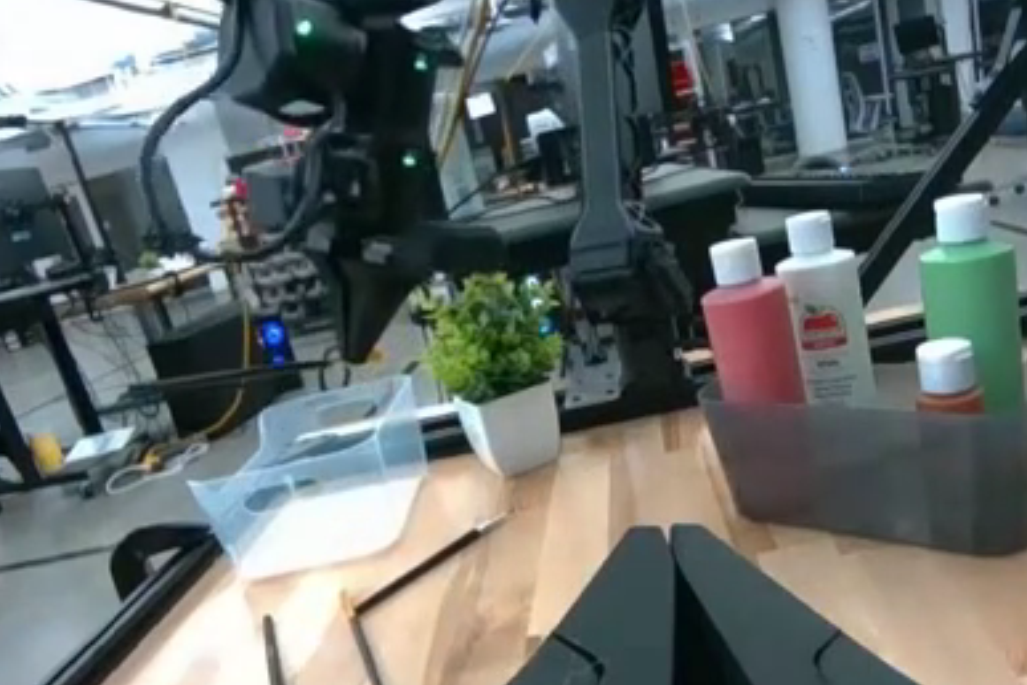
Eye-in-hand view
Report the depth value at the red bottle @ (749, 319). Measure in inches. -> 19.7 inches
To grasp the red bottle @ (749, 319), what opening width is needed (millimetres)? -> 47 millimetres
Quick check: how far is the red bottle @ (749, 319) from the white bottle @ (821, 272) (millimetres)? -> 65 millimetres
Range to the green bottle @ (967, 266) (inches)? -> 18.1 inches
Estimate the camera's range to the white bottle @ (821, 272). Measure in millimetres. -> 528 millimetres
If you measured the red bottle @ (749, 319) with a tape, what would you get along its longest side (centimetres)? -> 9.7 centimetres
